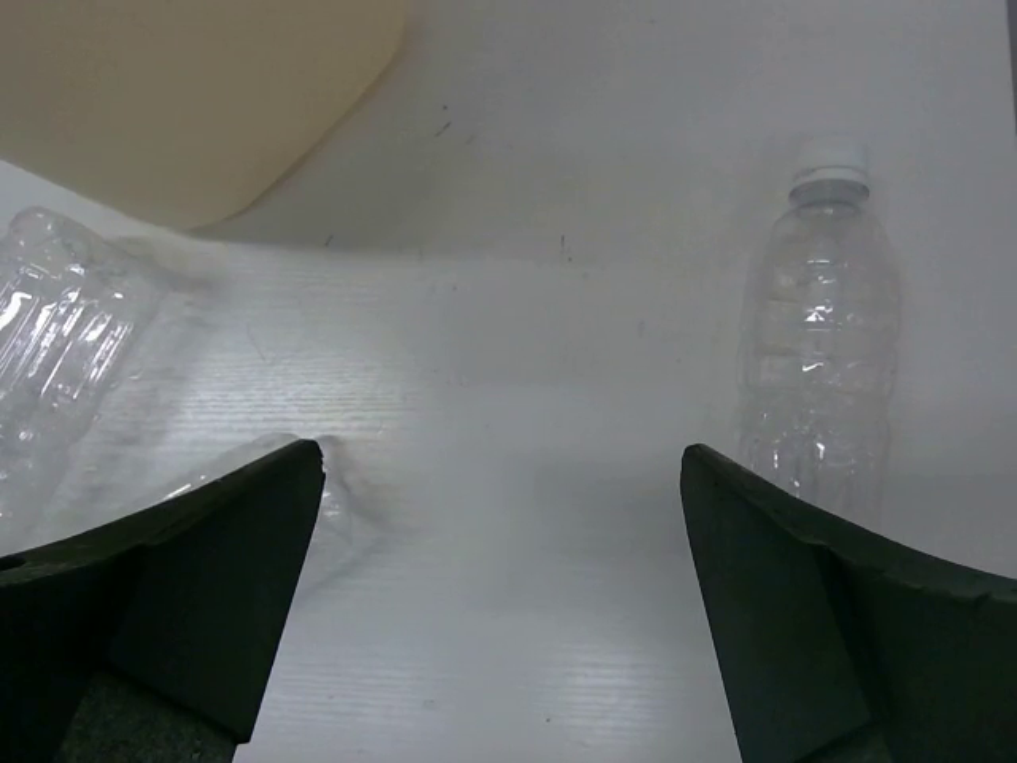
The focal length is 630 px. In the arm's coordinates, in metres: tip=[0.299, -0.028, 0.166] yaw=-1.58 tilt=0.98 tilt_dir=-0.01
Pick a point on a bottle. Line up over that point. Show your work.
Bottle: at (820, 317)
Where the gripper would land: (513, 451)
Offset right in the image ≈ 0.150 m
Offset up in the image ≈ 0.065 m
Image right, in the arm's axes = (cos(yaw), sin(yaw)) = (cos(-1.58), sin(-1.58)) = (-0.009, -1.000)
Image up, in the arm's axes = (-sin(yaw), cos(yaw)) = (1.000, -0.009)
Move = offset right × image right + offset up × image up = 0.150 × (-0.009, -1.000) + 0.065 × (1.000, -0.009) = (0.064, -0.151) m
Target = tip + move = (0.299, -0.028) + (0.064, -0.151) = (0.363, -0.179) m
Distance to move = √(0.064² + (-0.151)²) = 0.164 m
Lined up before moving (within 0.02 m)? 0.164 ≥ 0.02, so no
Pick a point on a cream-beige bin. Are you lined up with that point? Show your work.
Cream-beige bin: at (167, 110)
Where the gripper would land: (513, 451)
Offset right in the image ≈ -0.122 m
Offset up in the image ≈ 0.121 m
Image right, in the arm's axes = (cos(yaw), sin(yaw)) = (cos(-1.58), sin(-1.58)) = (-0.009, -1.000)
Image up, in the arm's axes = (-sin(yaw), cos(yaw)) = (1.000, -0.009)
Move = offset right × image right + offset up × image up = -0.122 × (-0.009, -1.000) + 0.121 × (1.000, -0.009) = (0.122, 0.121) m
Target = tip + move = (0.299, -0.028) + (0.122, 0.121) = (0.421, 0.093) m
Distance to move = √(0.122² + 0.121²) = 0.172 m
Lined up (within 0.02 m)? 0.172 ≥ 0.02, so no
